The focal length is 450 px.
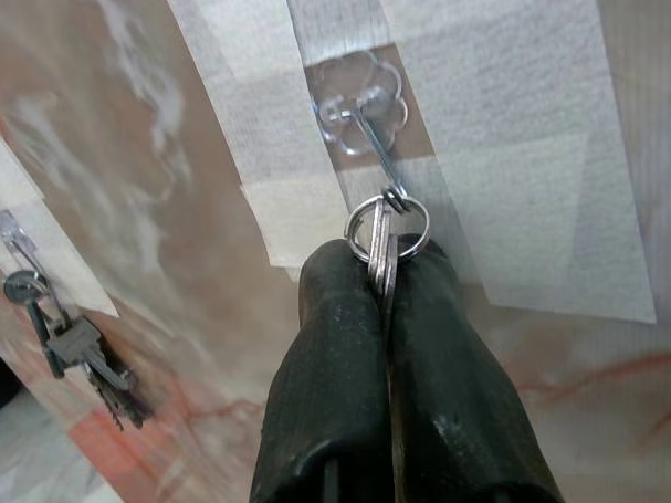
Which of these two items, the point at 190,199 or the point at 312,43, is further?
the point at 190,199

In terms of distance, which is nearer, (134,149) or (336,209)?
(336,209)

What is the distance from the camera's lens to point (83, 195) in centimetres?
17.6

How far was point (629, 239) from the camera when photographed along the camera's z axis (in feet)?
0.28

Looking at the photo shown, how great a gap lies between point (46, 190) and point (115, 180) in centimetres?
5.1

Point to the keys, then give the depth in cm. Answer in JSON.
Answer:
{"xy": [384, 253], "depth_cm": 9.7}

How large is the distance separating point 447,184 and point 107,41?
105mm

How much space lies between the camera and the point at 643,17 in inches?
2.68

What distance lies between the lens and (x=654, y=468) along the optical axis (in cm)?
11.4

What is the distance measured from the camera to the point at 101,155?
0.514ft

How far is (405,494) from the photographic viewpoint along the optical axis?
0.221 ft

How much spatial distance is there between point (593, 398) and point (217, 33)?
132mm

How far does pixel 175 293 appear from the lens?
0.18 m

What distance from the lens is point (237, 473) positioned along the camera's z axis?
261mm

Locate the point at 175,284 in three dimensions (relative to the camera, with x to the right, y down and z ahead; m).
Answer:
(-0.065, 0.013, 0.179)

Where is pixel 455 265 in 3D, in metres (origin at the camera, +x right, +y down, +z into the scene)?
(0.030, 0.003, 0.109)

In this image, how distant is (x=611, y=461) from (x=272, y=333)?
0.371 ft

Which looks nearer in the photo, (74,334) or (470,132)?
(470,132)
